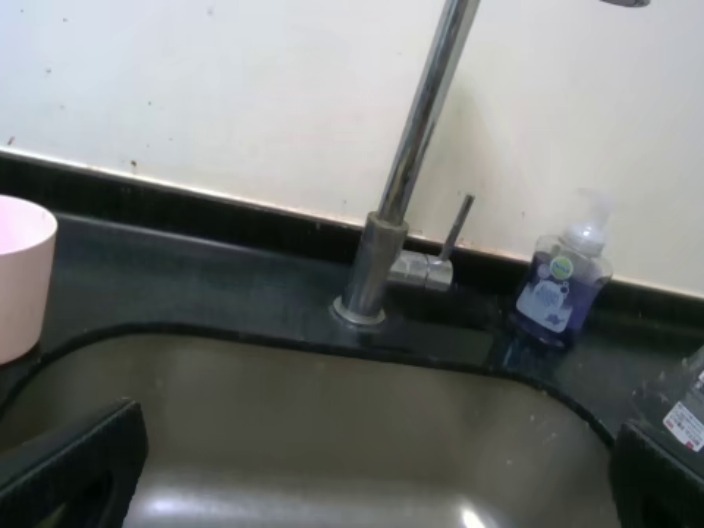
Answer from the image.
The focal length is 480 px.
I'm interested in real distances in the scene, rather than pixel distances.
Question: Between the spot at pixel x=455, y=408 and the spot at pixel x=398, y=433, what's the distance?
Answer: about 53 mm

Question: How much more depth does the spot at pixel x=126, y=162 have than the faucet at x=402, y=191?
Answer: about 74 mm

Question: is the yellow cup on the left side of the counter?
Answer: it's on the left, but it's pink

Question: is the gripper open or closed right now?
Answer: the gripper is open, with its fingers wide apart.

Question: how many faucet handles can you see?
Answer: there's just one faucet handle.

